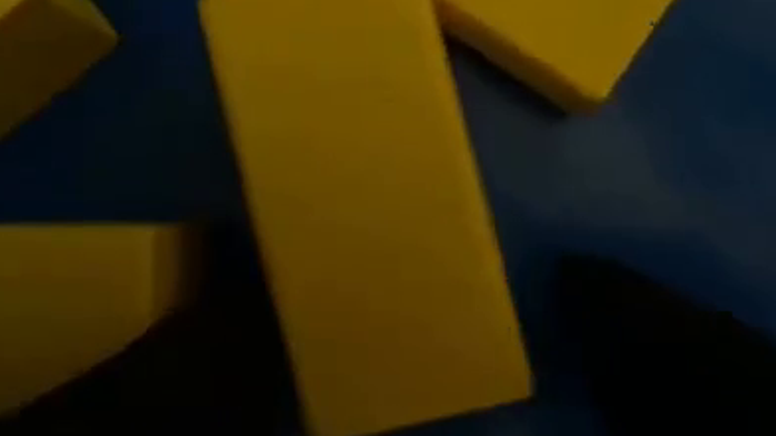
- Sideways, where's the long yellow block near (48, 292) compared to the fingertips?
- 5 cm left.
